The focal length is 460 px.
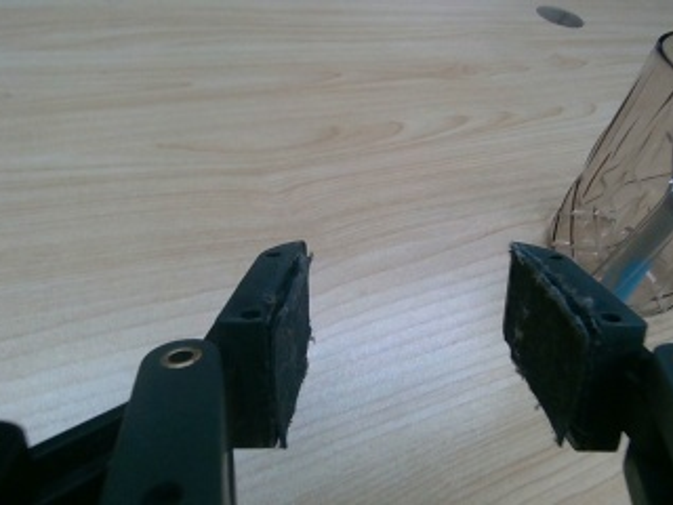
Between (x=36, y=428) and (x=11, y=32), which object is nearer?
(x=36, y=428)

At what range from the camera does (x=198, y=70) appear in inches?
11.56

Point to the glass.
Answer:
[671, 179]

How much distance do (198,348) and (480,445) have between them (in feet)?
0.41

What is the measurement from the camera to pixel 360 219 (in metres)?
0.23

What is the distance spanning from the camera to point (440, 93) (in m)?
0.32

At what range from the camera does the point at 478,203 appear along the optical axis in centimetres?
24.5

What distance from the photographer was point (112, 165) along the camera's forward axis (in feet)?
0.75

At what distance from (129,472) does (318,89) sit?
28.0cm

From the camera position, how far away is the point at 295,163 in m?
0.25

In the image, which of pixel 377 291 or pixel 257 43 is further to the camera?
pixel 257 43

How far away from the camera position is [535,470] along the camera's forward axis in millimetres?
155

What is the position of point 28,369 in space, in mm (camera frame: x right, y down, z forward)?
(-104, 39, 159)

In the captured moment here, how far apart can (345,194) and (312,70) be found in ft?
0.41

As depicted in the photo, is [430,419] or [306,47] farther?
[306,47]

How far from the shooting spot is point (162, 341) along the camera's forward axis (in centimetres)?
17.1

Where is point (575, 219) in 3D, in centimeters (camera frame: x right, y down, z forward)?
(11.2, -1.5, 20.8)

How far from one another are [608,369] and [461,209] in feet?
0.58
